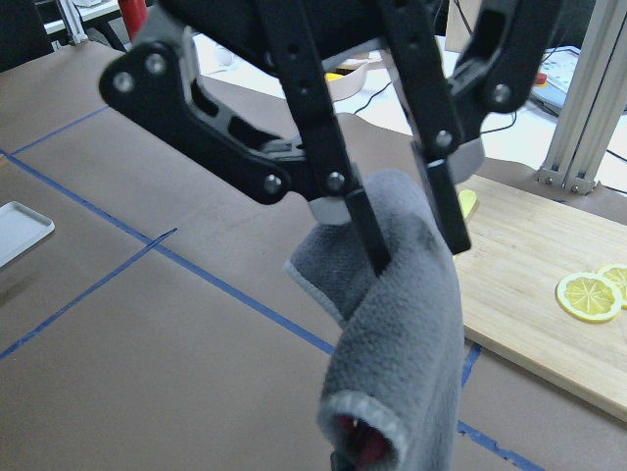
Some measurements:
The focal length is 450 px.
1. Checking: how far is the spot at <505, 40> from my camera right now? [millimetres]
130 mm.
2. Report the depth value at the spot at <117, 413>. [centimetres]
42.0 cm.
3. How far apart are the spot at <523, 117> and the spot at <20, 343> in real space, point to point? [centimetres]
96.2 cm.
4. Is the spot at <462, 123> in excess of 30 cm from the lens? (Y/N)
N.
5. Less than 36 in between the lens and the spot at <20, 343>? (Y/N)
Y.
